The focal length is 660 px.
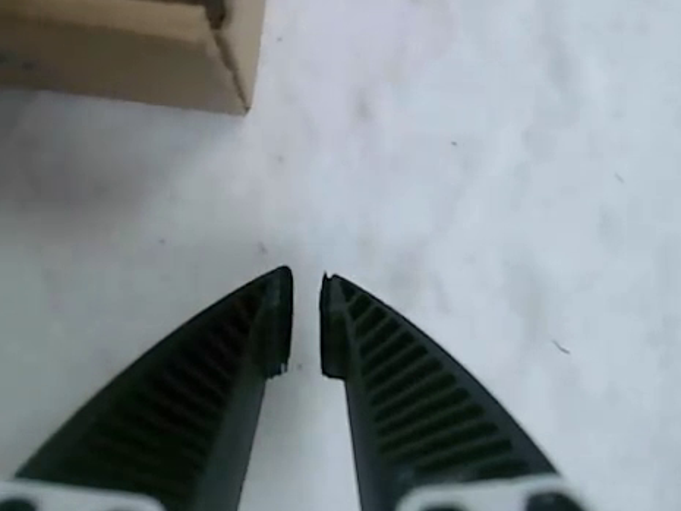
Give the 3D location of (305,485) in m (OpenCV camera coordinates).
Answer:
(-0.008, 0.055, 0.162)

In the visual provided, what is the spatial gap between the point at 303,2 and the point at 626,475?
0.14 m

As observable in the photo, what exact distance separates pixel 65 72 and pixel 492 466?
0.364 ft

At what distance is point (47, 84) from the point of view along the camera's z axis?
14.8cm

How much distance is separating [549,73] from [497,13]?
0.02 m

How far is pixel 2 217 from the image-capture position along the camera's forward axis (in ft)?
0.52

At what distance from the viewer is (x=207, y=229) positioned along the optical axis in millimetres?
162

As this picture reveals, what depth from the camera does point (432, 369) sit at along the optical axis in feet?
0.36

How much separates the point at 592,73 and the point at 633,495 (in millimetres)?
107

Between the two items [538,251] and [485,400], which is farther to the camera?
[538,251]

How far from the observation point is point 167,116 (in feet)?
0.53

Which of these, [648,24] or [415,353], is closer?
[415,353]

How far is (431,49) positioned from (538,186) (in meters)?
0.04

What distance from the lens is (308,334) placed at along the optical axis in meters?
0.16

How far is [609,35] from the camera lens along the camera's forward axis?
0.566 feet

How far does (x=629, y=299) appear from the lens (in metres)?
0.17

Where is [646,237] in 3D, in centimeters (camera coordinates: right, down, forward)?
(7.8, -0.5, 17.0)

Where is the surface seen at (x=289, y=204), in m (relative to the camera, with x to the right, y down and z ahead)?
(-0.013, -0.013, 0.163)

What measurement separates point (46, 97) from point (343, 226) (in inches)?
3.10

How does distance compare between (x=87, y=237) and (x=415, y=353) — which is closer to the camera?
(x=415, y=353)

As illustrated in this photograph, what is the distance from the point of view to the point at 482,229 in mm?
167
